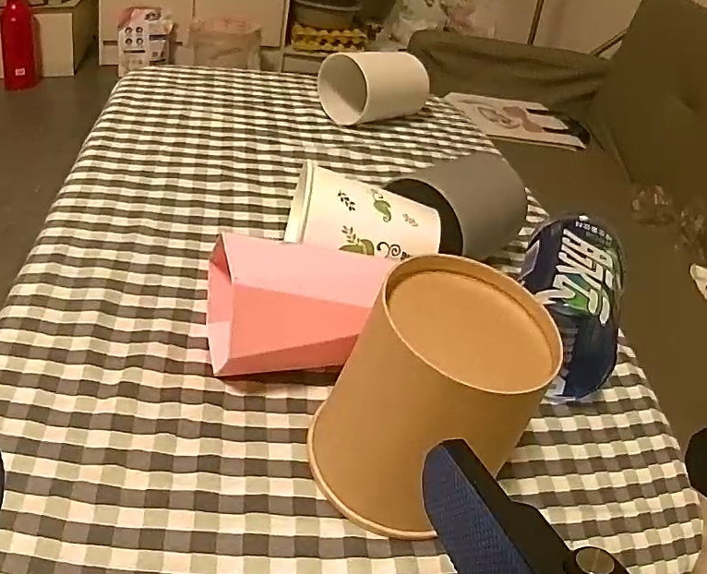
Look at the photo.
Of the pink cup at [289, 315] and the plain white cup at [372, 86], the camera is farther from the plain white cup.
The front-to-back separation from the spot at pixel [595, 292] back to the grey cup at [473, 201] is six centimetres.
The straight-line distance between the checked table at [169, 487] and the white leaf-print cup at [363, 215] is seventeen centimetres.
